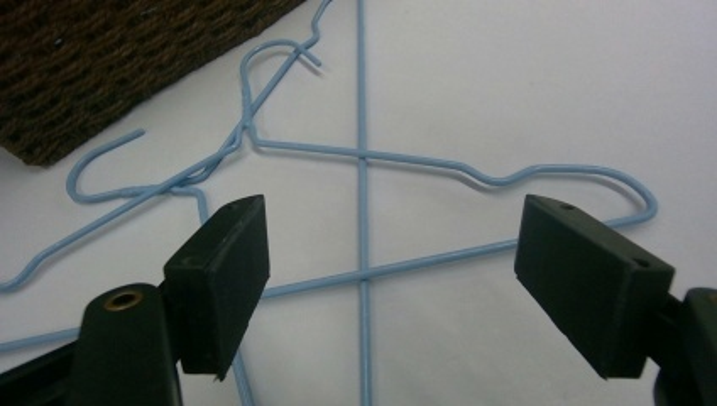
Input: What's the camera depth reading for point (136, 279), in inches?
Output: 7.8
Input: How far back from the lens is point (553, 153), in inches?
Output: 7.9
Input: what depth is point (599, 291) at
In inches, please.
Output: 2.8
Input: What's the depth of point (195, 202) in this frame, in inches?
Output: 8.7
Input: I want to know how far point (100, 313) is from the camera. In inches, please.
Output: 2.5
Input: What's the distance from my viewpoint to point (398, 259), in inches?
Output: 7.2
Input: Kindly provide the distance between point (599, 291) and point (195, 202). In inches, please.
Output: 8.2
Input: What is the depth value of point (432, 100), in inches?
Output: 9.2
